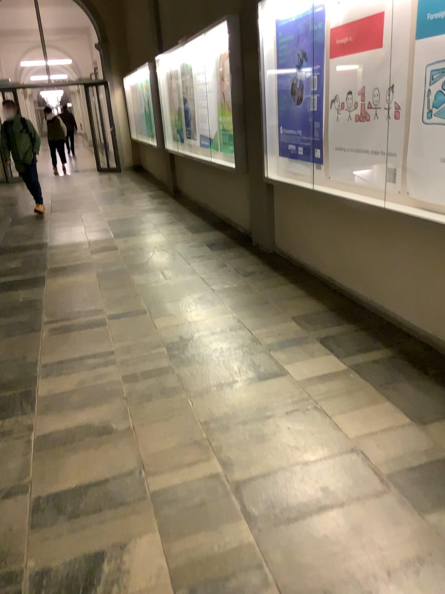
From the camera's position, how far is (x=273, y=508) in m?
1.81

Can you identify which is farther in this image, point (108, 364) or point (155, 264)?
point (155, 264)

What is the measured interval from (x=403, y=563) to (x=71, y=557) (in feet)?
3.57

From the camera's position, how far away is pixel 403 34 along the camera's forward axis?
8.55 ft

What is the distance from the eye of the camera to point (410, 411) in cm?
232

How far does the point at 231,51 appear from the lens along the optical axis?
484 cm

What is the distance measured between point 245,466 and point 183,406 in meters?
0.55

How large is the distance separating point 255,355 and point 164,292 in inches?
51.4

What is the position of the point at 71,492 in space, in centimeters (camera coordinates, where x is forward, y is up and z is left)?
(196, -80, 59)

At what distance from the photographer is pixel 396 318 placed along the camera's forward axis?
122 inches

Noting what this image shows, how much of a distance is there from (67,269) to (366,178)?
9.70ft

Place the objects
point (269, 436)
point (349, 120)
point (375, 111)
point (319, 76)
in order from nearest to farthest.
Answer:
point (269, 436) < point (375, 111) < point (349, 120) < point (319, 76)

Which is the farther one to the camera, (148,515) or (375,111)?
(375,111)

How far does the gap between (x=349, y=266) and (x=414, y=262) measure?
76 cm

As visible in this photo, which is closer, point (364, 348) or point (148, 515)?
point (148, 515)

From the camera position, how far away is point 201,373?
2.78 meters

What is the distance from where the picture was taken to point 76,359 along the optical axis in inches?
120

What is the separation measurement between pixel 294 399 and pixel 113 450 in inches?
35.8

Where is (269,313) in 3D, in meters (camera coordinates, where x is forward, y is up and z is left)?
(3.53, -0.16, -0.34)

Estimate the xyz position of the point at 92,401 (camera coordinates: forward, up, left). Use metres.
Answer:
(2.58, -0.58, 0.67)

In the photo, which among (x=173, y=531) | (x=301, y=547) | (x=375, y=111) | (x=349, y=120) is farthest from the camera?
(x=349, y=120)

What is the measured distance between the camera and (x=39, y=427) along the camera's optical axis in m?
2.39

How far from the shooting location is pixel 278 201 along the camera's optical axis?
4625mm
